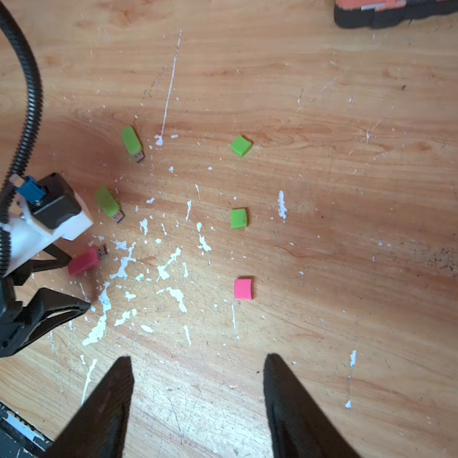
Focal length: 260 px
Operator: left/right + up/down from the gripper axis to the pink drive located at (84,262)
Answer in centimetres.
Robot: left by 14.6 and down by 9.5
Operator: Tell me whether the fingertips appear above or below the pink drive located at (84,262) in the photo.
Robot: below
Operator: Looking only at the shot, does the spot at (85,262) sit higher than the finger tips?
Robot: yes
